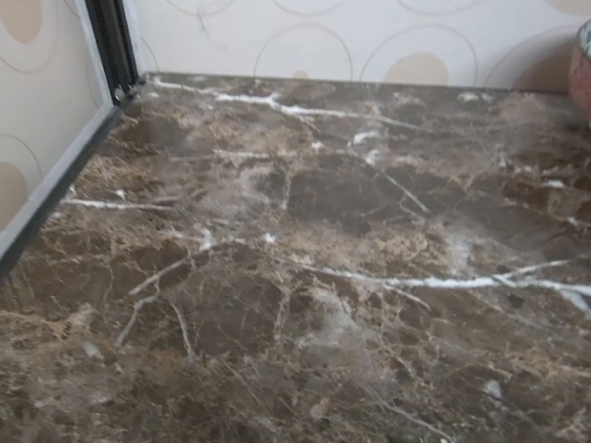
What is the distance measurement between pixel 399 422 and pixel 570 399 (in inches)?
3.14

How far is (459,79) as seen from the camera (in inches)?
17.55

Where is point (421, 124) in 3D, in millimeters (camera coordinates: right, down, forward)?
(96, -74, 368)

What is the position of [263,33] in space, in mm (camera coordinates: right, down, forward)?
(-39, -186, 428)

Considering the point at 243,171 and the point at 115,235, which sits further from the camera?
the point at 243,171

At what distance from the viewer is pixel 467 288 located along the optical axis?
0.258 metres

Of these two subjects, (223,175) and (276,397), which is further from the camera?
(223,175)

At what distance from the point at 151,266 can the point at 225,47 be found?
0.285 metres

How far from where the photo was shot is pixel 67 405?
0.180 meters

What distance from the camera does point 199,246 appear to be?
0.261 meters

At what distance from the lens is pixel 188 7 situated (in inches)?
16.23

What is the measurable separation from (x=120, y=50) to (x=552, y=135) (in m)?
0.406

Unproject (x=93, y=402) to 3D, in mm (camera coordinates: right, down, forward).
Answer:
(-106, 90, 183)

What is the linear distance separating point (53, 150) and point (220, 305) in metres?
0.267

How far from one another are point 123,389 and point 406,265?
0.596 ft

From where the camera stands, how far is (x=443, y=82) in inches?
17.64

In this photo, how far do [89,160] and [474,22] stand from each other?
0.364 meters

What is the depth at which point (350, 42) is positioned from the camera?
43.0 cm

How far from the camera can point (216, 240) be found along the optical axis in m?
0.265

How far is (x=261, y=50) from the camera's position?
439 mm

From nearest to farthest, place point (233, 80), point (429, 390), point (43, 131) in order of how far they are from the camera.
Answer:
point (429, 390) → point (43, 131) → point (233, 80)

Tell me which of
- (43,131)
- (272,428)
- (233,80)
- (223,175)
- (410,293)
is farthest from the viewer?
(233,80)

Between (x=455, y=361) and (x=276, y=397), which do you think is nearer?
(x=276, y=397)
